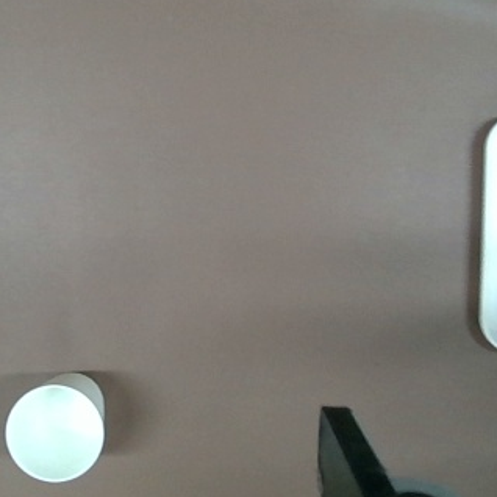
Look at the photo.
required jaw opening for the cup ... 7.9 centimetres
